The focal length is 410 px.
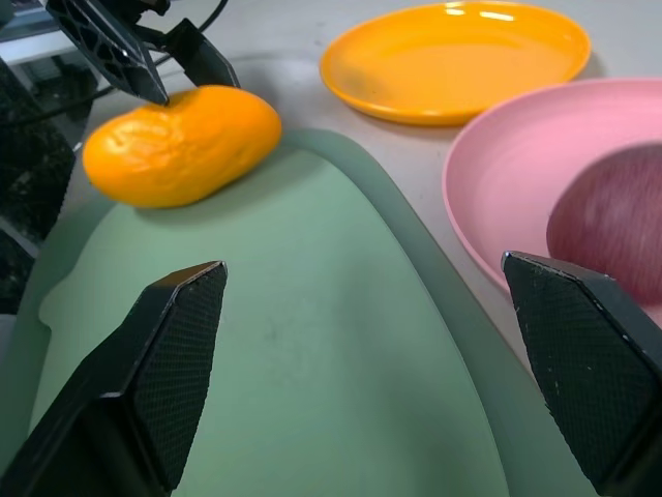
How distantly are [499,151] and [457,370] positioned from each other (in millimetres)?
137

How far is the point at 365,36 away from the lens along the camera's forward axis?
366 millimetres

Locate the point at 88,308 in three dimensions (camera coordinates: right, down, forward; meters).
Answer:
(-0.120, 0.031, 0.205)

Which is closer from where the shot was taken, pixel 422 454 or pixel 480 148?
pixel 422 454

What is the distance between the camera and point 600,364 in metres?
0.07

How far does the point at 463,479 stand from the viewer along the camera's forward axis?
5.02 inches

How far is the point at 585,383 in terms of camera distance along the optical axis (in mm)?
70

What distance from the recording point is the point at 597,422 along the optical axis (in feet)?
0.22

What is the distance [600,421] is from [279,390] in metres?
0.12

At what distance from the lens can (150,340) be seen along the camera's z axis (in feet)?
0.21

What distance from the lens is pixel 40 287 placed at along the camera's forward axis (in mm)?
222

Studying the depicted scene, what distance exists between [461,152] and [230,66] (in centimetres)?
16.6

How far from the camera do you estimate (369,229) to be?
0.684 feet

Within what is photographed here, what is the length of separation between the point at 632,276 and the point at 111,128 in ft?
0.80

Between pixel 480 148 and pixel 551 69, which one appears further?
pixel 551 69

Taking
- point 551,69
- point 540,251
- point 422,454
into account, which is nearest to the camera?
point 422,454

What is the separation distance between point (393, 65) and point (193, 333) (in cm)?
32.2

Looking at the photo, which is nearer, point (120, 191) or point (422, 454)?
point (422, 454)

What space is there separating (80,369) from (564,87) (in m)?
0.27

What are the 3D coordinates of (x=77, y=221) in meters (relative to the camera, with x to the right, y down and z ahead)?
(-0.161, -0.017, 0.262)

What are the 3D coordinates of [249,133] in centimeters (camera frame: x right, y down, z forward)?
(-4.2, -6.3, 22.5)

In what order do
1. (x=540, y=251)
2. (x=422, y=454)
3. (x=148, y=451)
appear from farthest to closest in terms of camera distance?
(x=540, y=251) > (x=422, y=454) > (x=148, y=451)

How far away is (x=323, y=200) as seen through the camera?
23.0 centimetres
